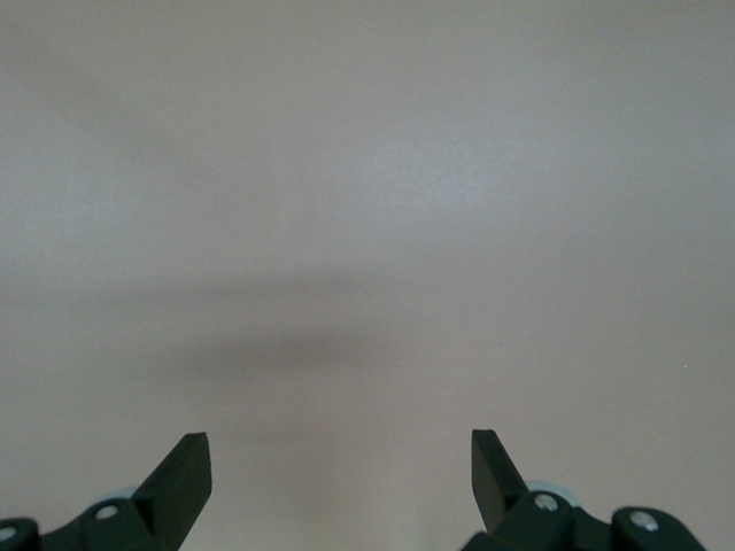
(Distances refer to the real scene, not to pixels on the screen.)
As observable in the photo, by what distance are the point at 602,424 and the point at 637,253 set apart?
25.2cm

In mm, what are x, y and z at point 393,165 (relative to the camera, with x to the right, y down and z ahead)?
(31, -149, 596)

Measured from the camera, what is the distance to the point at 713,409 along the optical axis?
636 mm

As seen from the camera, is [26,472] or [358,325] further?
[26,472]

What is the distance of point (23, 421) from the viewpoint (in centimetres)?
65.7

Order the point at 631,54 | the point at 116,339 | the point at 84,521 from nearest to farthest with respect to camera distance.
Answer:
the point at 84,521 < the point at 631,54 < the point at 116,339

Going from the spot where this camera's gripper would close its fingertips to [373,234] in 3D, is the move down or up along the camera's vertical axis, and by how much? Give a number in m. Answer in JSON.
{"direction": "up", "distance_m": 0.118}

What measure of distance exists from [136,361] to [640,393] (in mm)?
730

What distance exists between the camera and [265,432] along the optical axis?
653 mm

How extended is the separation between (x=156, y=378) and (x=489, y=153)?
0.568 metres

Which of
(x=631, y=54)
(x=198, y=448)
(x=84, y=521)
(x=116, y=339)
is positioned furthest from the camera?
(x=116, y=339)

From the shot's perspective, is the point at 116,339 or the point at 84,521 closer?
the point at 84,521

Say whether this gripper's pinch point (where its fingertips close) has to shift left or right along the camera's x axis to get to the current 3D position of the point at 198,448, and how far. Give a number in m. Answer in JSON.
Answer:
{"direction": "left", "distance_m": 0.044}

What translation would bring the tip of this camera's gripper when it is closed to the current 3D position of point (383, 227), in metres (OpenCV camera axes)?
(0.028, -0.127, 0.445)

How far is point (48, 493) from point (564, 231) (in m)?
0.855

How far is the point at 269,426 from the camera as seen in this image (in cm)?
65.2

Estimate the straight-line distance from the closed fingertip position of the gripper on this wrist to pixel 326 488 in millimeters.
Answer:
565

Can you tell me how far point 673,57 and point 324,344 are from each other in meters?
0.598

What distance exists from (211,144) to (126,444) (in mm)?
461

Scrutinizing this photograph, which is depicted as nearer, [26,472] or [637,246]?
[637,246]

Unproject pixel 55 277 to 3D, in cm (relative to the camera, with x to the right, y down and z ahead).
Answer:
(-44.7, 0.0, 62.5)

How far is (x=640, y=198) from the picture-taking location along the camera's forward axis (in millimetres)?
596

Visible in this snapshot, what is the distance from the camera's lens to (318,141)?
1.947 feet

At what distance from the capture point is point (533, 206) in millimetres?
600

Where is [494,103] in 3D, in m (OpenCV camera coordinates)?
(0.163, -0.228, 0.582)

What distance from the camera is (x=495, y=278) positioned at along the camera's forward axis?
0.615m

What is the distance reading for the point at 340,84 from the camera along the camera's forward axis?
58.2 cm
